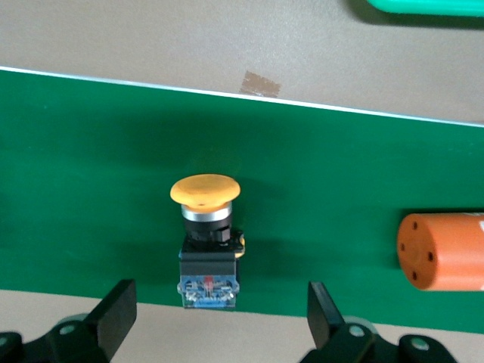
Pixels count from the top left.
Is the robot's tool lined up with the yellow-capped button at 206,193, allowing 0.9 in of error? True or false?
false
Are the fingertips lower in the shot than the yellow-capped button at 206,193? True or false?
true
